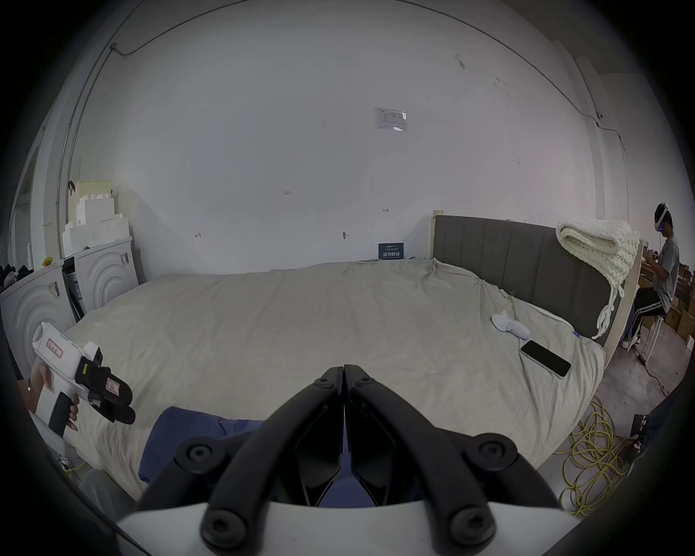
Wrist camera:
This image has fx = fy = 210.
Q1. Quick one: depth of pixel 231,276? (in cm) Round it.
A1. 109 cm

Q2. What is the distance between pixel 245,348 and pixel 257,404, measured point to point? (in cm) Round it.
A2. 19 cm

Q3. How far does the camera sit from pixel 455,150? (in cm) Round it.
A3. 118 cm

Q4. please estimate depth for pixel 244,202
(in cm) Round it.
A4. 111 cm

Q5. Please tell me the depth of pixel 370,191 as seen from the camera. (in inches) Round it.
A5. 47 in

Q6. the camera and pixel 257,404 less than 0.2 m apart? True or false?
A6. false

